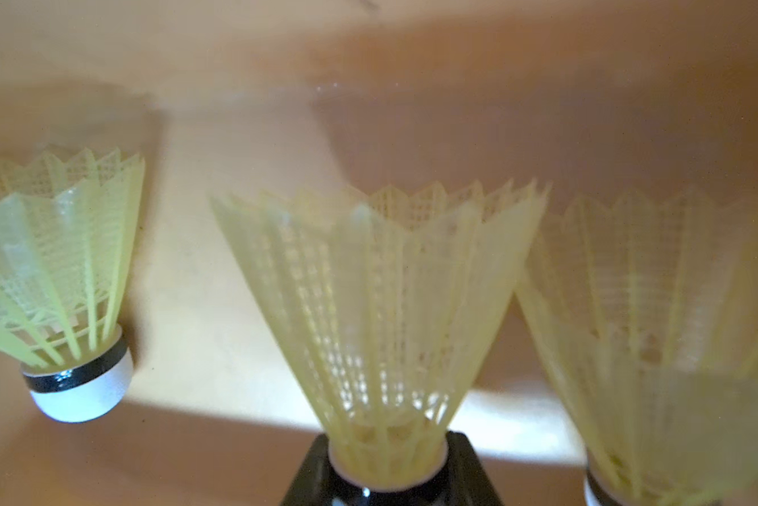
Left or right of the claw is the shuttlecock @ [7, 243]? Left for the shuttlecock @ [7, 243].
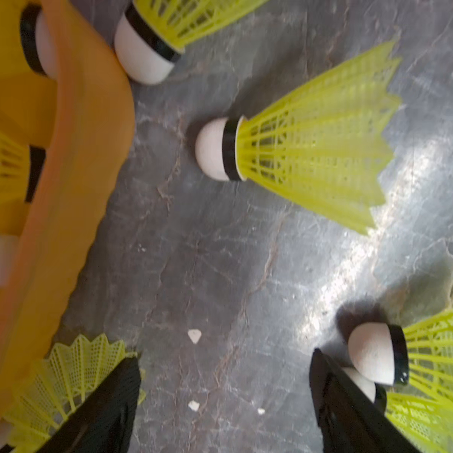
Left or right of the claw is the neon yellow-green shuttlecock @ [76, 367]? Left for the neon yellow-green shuttlecock @ [76, 367].
